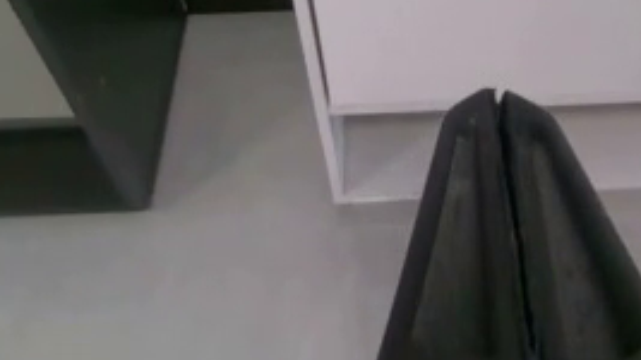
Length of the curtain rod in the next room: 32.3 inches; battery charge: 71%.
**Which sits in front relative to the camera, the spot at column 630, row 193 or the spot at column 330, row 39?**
spot at column 330, row 39

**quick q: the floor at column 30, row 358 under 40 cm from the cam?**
No.

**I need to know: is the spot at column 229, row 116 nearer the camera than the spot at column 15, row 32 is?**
No.

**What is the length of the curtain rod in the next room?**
32.3 inches

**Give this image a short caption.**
Gripper above a floor between furniture

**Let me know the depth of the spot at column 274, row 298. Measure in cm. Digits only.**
62.1

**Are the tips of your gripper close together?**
Yes, the two tips are nearly touching.

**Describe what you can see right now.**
A dark gripper points over a plain grey floor, with a white piece of furniture on the right and a black one on the left.

